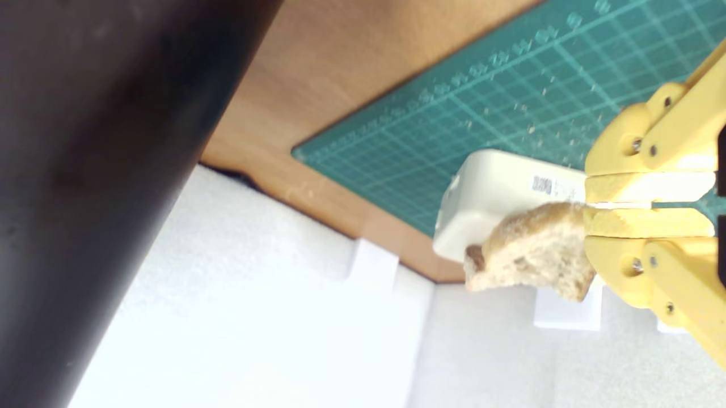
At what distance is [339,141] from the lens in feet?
1.243

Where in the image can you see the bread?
[527, 255]

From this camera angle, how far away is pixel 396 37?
0.256 m

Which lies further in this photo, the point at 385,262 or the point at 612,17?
the point at 385,262

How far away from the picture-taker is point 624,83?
0.232 metres

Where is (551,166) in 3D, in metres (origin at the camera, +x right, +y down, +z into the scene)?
(0.150, -0.034, 0.314)

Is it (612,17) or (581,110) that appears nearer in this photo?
(612,17)

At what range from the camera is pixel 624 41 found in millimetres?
209

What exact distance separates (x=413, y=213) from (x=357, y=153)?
0.393 feet

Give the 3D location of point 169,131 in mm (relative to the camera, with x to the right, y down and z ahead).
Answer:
(-52, -23, 120)

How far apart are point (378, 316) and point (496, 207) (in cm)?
34.9

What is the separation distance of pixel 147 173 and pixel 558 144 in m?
0.273

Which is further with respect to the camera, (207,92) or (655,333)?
(655,333)

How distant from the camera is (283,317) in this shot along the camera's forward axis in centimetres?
52.8

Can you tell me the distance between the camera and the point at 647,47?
0.684ft

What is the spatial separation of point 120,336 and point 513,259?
39.1 cm

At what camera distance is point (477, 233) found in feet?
1.041

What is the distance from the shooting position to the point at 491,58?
0.805ft
